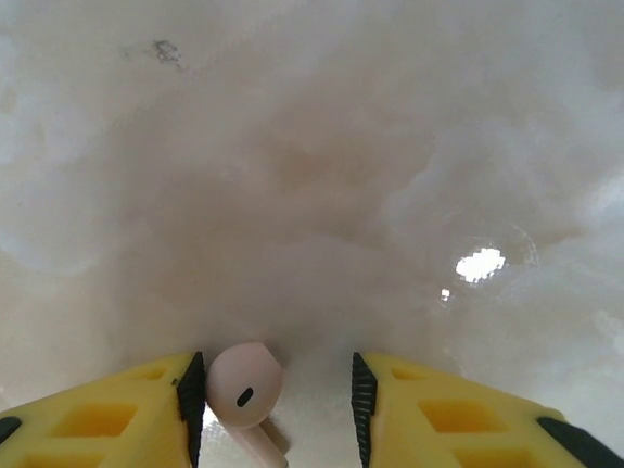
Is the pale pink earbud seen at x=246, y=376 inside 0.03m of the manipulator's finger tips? yes
